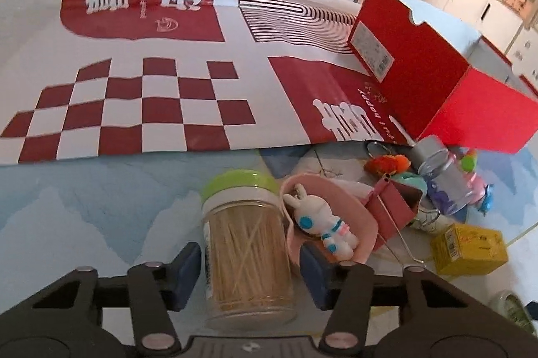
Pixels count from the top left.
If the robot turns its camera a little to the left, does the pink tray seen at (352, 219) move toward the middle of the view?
No

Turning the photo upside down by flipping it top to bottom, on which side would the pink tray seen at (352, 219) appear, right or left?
Right

